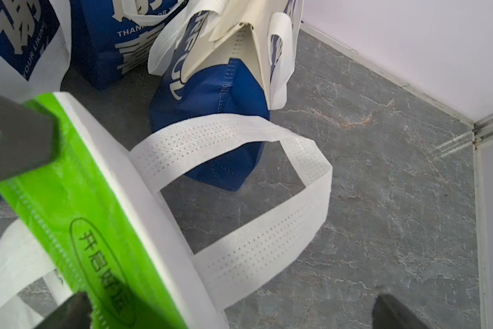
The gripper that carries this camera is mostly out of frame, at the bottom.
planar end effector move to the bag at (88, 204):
left 4.8 centimeters / up 2.5 centimeters
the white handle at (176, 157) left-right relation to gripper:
left
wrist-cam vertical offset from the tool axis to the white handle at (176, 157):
up 1.5 centimeters
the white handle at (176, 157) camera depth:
14.9 centimeters
